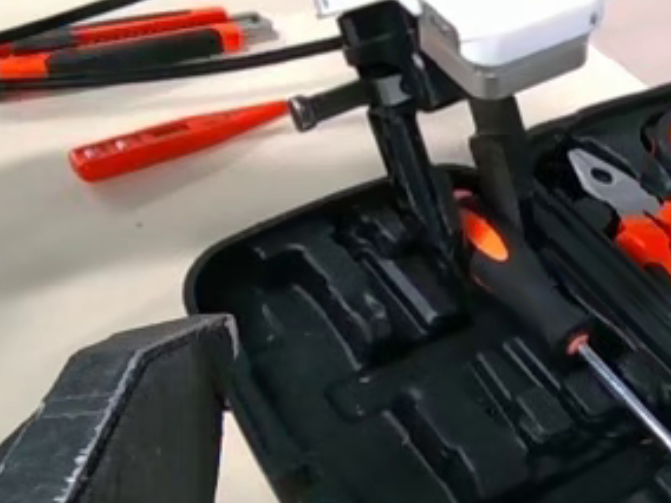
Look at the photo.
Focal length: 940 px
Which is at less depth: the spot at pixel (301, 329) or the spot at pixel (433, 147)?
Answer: the spot at pixel (301, 329)
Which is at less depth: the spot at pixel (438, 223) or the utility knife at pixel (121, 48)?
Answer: the spot at pixel (438, 223)
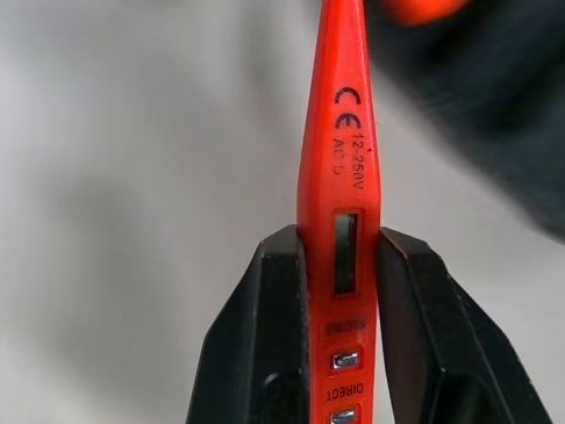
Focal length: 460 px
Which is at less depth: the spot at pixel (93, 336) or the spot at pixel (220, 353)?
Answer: the spot at pixel (220, 353)
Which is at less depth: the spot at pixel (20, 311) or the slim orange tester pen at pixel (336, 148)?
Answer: the slim orange tester pen at pixel (336, 148)
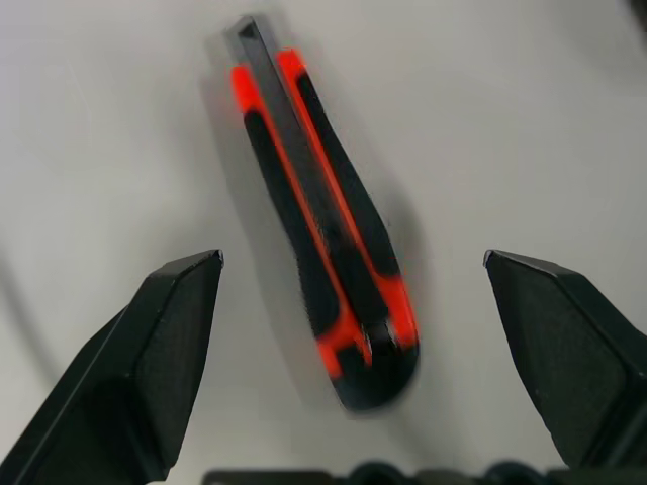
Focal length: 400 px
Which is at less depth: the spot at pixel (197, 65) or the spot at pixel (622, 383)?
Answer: the spot at pixel (622, 383)
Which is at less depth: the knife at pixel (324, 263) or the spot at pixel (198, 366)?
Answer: the spot at pixel (198, 366)
